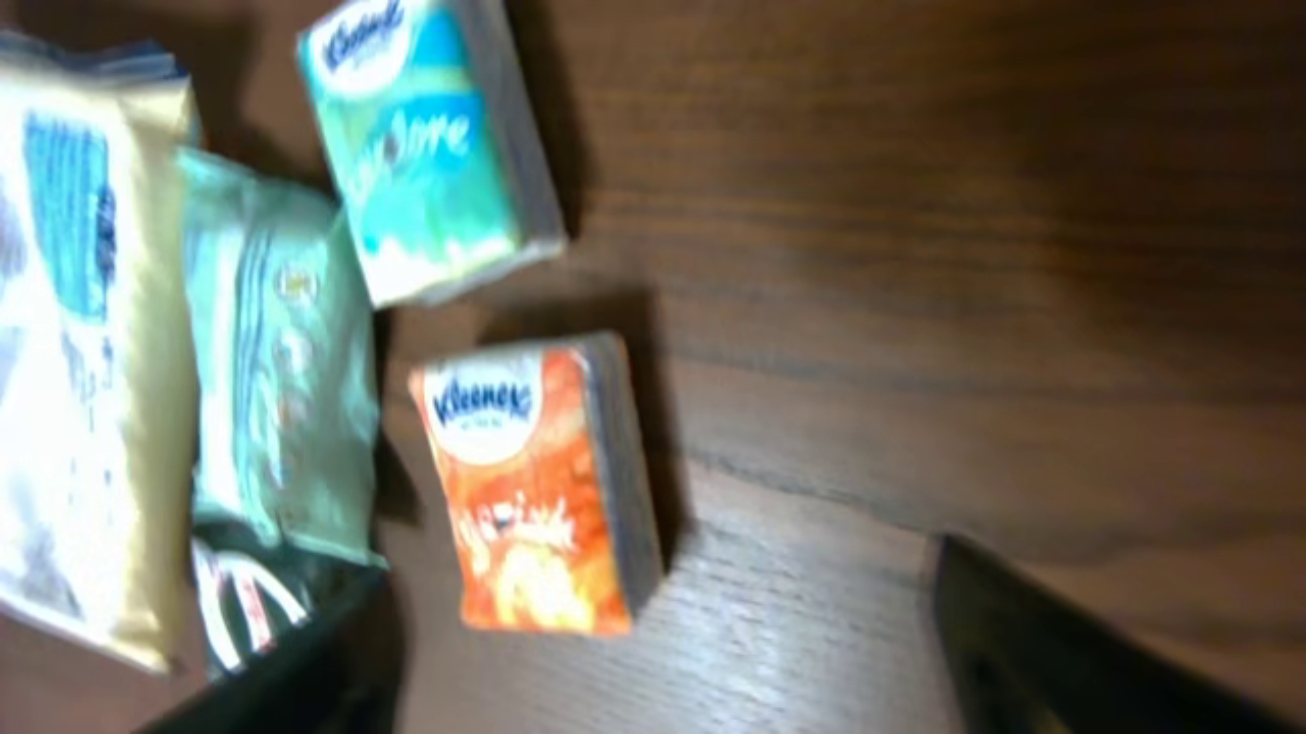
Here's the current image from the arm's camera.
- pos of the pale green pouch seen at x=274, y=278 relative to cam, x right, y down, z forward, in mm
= (-102, -23, 180)
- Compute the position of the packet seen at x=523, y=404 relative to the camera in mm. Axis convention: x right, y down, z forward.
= (-29, 10, 157)
